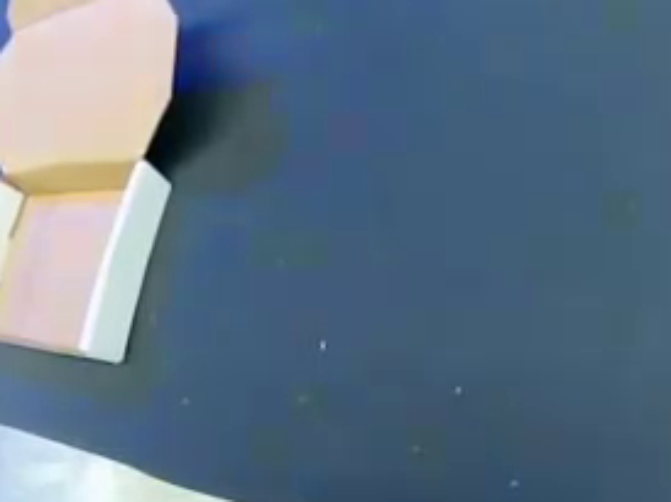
Is point (211, 348) at a shallower depth than point (495, 410)? True or false?
false
Estimate depth: point (268, 464).
29 centimetres
Please tell me the depth of point (442, 69) as seen from the camera.
35 centimetres
How far does the camera sit from point (361, 442)?
28 centimetres
Which one is farther, camera-wise: point (50, 64) or point (429, 282)?
point (50, 64)
